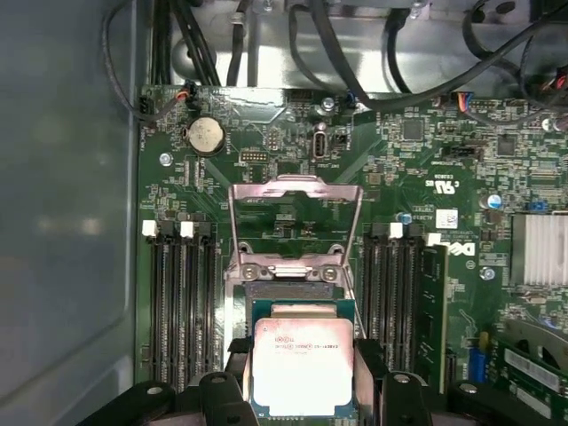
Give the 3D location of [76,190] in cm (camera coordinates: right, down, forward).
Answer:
(-8.8, -1.2, 14.8)

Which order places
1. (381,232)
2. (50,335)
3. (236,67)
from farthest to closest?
(236,67), (381,232), (50,335)

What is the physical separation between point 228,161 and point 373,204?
9.1cm

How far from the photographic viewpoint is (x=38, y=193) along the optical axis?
124 mm

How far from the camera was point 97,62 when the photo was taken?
0.161 meters

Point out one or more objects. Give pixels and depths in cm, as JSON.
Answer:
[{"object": "cpu", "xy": [302, 366], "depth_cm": 14.7}]

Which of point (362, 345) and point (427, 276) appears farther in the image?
point (427, 276)

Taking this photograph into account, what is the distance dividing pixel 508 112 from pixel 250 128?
0.521 feet

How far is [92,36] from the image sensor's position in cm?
15.7

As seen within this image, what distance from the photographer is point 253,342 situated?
0.145 m

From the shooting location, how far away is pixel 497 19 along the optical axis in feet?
0.748

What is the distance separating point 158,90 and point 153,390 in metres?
0.169

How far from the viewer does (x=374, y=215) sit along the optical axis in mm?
213

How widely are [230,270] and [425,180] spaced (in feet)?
0.425

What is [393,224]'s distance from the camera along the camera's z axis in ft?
0.638

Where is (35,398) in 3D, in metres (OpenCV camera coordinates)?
(-0.090, 0.066, 0.126)

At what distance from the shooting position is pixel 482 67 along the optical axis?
0.651 ft

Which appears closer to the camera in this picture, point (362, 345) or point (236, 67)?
point (362, 345)
